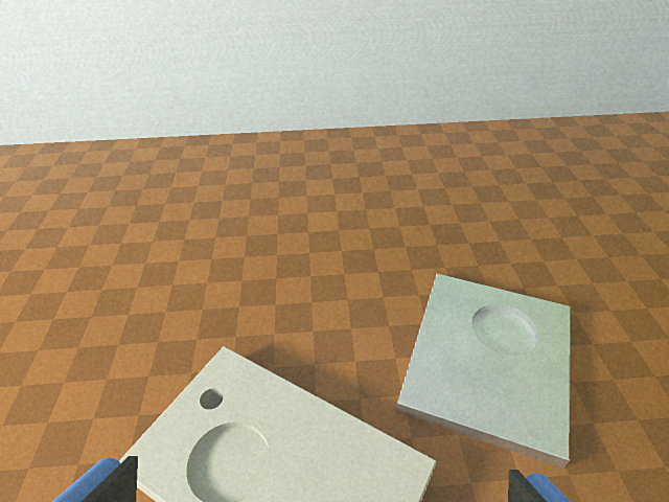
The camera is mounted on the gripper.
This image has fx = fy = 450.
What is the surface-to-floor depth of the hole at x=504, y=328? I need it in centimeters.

Approximately 0.4cm

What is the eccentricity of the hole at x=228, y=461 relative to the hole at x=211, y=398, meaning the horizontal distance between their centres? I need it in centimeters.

Approximately 3.0cm

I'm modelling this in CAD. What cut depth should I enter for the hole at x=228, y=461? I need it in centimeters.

Approximately 0.5cm

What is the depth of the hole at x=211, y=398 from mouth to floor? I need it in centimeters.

Approximately 1.0cm

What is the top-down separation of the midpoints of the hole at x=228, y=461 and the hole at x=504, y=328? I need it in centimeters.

Approximately 14.9cm

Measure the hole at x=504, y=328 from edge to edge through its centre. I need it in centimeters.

Approximately 3.3cm

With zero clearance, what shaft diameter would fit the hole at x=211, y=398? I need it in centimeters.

Approximately 1.0cm

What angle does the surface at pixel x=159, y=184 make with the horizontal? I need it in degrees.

Approximately 0 deg

